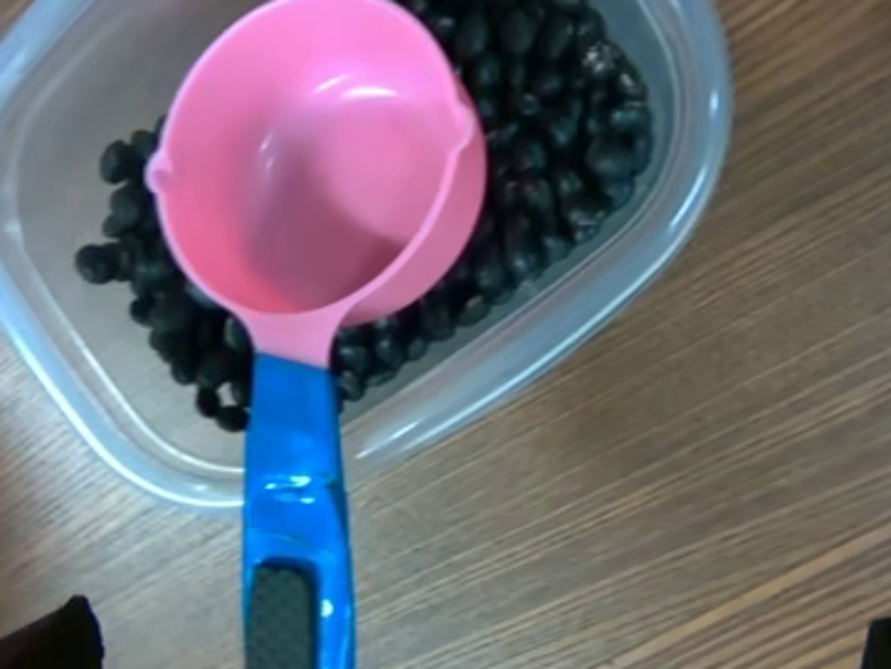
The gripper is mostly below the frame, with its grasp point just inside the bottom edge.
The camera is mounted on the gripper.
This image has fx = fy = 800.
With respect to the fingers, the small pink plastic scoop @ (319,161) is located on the left.
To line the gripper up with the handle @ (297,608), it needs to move 3.9 centimetres left.
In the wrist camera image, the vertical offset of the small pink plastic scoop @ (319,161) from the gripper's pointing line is 3.3 centimetres up.
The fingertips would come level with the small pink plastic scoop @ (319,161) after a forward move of 13.0 centimetres.
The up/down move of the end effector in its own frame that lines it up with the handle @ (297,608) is 4.0 centimetres down.
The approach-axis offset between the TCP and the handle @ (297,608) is 5.2 centimetres.
